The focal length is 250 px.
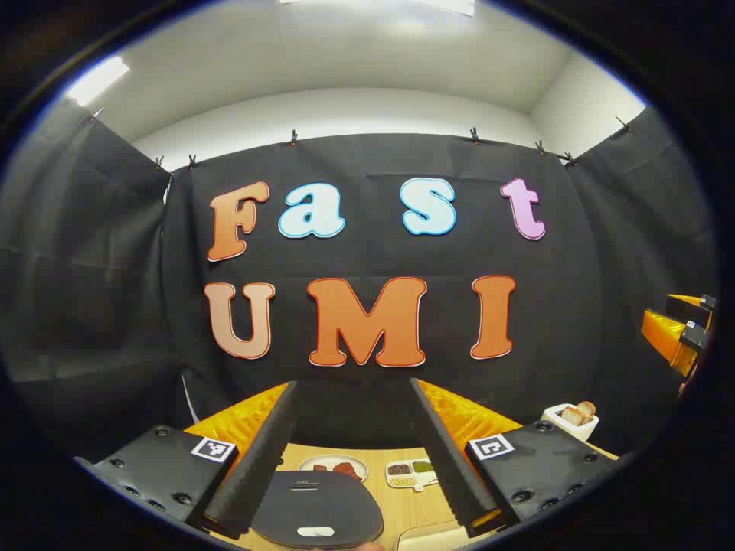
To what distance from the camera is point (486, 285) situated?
702 mm

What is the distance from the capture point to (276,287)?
76.7 cm

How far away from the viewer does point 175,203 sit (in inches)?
33.69

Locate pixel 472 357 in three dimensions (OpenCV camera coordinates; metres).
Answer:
(0.328, 0.285, 0.671)

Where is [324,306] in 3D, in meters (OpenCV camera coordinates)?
(-0.131, 0.107, 0.729)

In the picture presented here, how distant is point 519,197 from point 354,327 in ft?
2.646

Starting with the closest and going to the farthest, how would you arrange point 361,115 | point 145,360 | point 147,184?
point 145,360
point 147,184
point 361,115

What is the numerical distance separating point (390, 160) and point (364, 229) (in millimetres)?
364

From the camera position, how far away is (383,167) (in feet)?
2.799

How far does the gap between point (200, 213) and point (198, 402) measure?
98.4cm

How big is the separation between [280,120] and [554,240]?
5.009ft

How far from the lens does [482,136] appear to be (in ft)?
4.740

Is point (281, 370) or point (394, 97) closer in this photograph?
point (281, 370)

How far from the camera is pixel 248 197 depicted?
0.856 metres

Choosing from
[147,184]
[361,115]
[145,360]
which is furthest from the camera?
[361,115]

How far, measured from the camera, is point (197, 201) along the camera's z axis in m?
0.880

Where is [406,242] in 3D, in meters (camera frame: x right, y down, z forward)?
(0.125, -0.116, 0.760)

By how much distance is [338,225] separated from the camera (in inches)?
31.32

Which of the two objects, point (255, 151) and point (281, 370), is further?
point (255, 151)

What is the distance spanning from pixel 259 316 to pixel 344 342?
11.99 inches

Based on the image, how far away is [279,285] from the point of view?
76.7cm

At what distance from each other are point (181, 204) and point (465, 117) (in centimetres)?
204.0

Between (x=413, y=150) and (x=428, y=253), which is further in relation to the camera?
(x=413, y=150)
